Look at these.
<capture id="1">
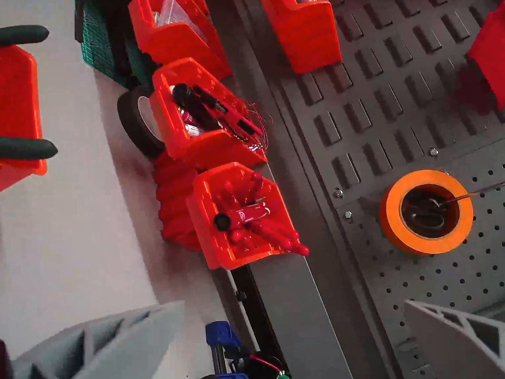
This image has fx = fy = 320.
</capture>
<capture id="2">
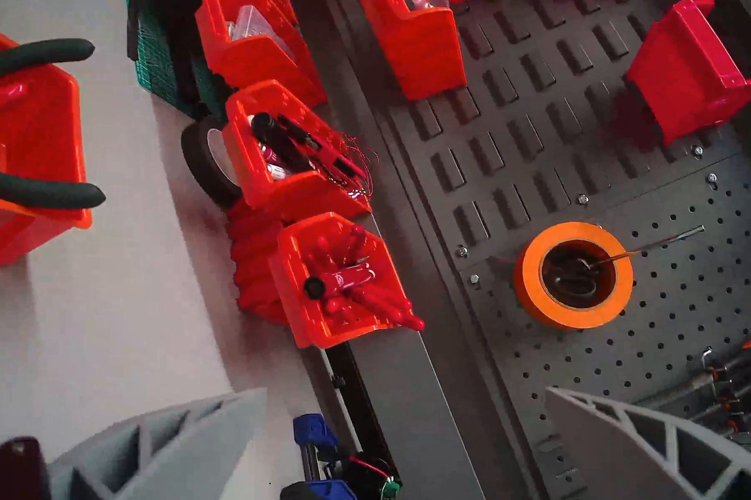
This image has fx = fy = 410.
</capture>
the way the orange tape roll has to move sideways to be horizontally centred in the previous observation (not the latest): left.
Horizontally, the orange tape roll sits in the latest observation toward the right.
